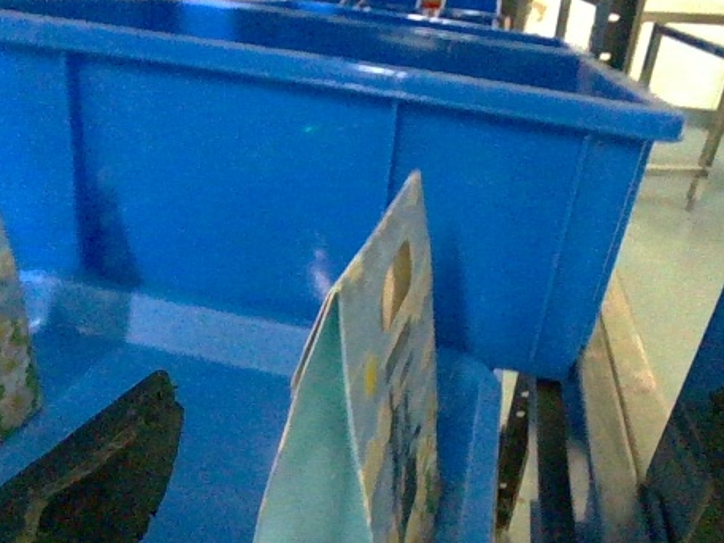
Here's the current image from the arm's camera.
- With the spot at (x=637, y=134) as zero, what's the depth of the spot at (x=253, y=302)? Answer in a sentence.
- Measured from the camera, the spot at (x=253, y=302) sits behind the spot at (x=637, y=134) by 9.5cm.
- Of the two, the spot at (x=604, y=211) and the spot at (x=177, y=356), which one is farther back? Answer in a sentence.
- Between the spot at (x=177, y=356) and the spot at (x=604, y=211), the one that lies farther from the camera is the spot at (x=177, y=356).
- Compute the norm of the vector from the spot at (x=221, y=369) to the spot at (x=637, y=134). Answer in a sentence.
- As the crow flies, the spot at (x=221, y=369) to the spot at (x=637, y=134) is 26.5cm.
- Determine the distance from the spot at (x=177, y=356) to the spot at (x=572, y=516). Answer in a sentence.
- The straight-line distance between the spot at (x=177, y=356) and the spot at (x=572, y=516) is 24.2cm.
- So how far away from us is the spot at (x=299, y=448) in this picture? Answer in a sentence.
- The spot at (x=299, y=448) sits 15.6cm from the camera.
- Is the spot at (x=572, y=516) less than 70cm from the camera? True or false?
- True
- distance from camera to the spot at (x=221, y=369)? Answer in a sentence.
- The depth of the spot at (x=221, y=369) is 38.6cm.
- Say how far the spot at (x=253, y=302) is from the spot at (x=299, y=448). Answer in a sentence.
- Measured in 3D, the distance from the spot at (x=253, y=302) to the spot at (x=299, y=448) is 24.5cm.
